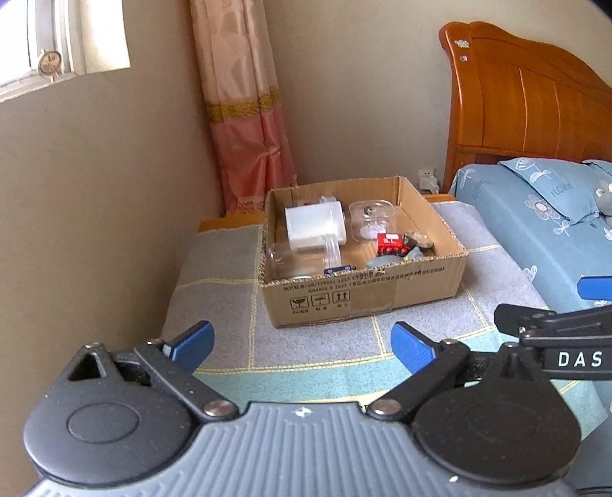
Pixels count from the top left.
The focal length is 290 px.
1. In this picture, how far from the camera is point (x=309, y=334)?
It's about 33.7 cm away.
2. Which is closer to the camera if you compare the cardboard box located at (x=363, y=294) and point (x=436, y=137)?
Looks like the cardboard box located at (x=363, y=294).
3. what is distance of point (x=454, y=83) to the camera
It's about 83.1 cm away.
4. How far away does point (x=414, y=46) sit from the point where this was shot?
The depth is 85.6 cm.
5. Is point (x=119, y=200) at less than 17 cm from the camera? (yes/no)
No
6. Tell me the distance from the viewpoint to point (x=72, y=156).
About 25.7 cm from the camera.
